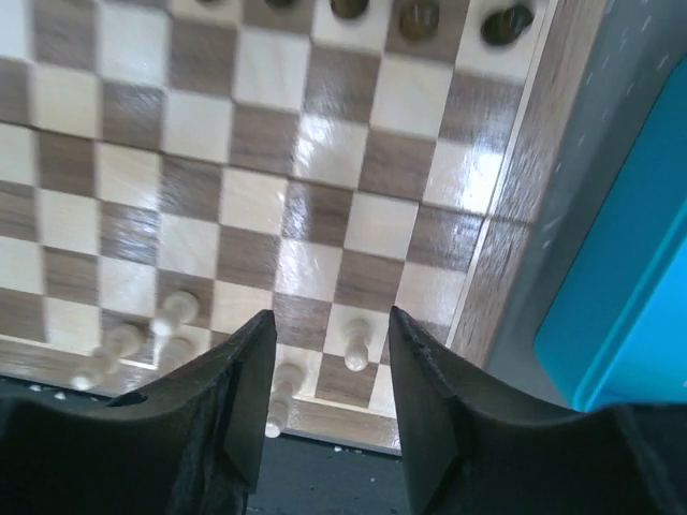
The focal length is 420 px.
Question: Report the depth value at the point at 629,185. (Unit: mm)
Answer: 197 millimetres

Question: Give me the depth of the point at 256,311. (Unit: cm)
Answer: 21.9 centimetres

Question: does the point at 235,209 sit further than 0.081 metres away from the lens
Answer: yes

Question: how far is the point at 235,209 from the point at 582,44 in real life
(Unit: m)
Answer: 0.165 metres

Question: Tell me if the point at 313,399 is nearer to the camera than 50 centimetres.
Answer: yes

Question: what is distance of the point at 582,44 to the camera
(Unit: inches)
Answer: 6.7 inches

